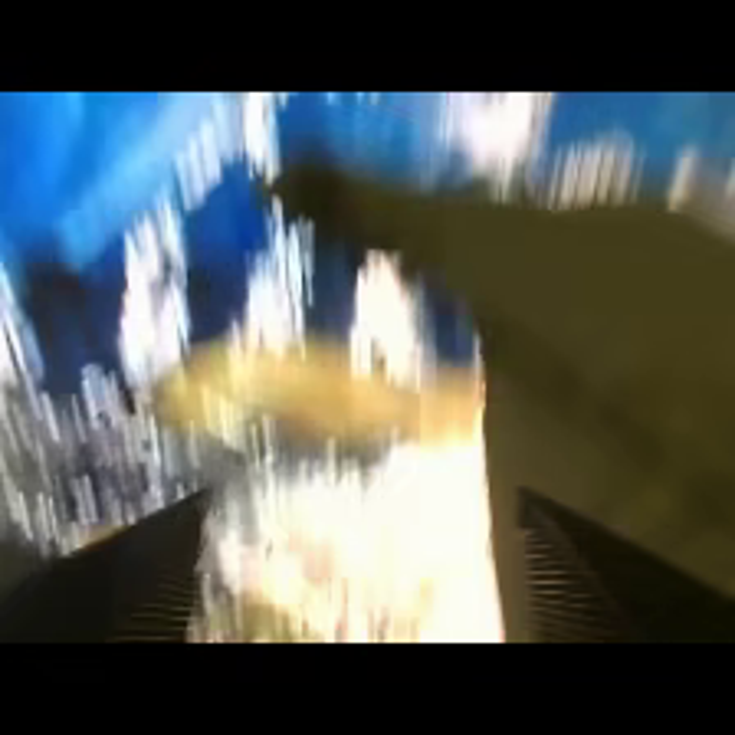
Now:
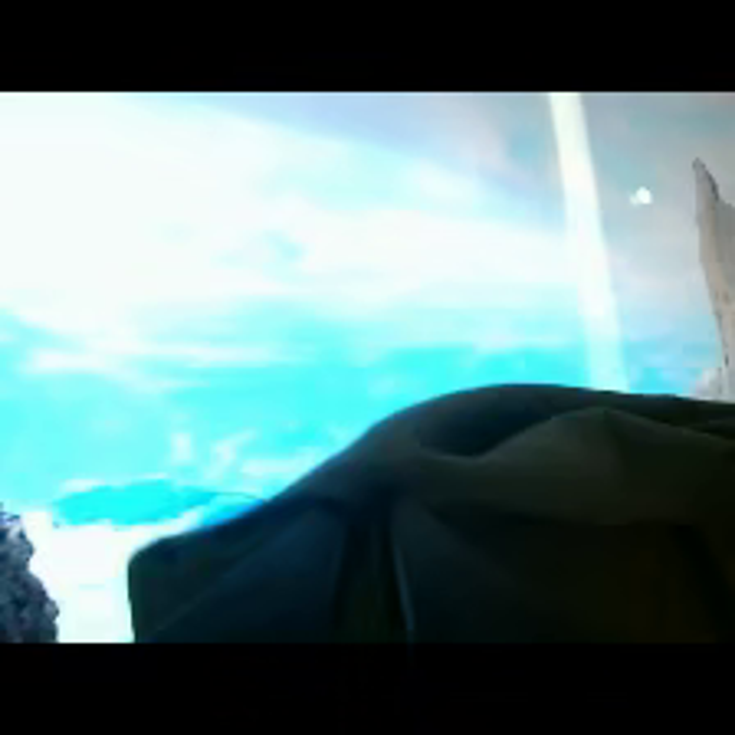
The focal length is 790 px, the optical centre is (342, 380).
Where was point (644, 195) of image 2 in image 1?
out of view
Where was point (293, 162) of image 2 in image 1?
out of view
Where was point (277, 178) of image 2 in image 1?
out of view
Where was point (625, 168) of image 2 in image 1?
out of view
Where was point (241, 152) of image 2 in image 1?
out of view
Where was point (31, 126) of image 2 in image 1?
out of view
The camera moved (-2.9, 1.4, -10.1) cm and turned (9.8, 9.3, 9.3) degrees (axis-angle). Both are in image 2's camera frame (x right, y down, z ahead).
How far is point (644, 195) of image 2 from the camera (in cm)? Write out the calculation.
Same point in image 1: out of view, so can't triangulate
Depth ≈ 54.8 cm
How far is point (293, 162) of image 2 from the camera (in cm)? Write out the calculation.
Same point in image 1: out of view, so can't triangulate
Depth ≈ 44.8 cm
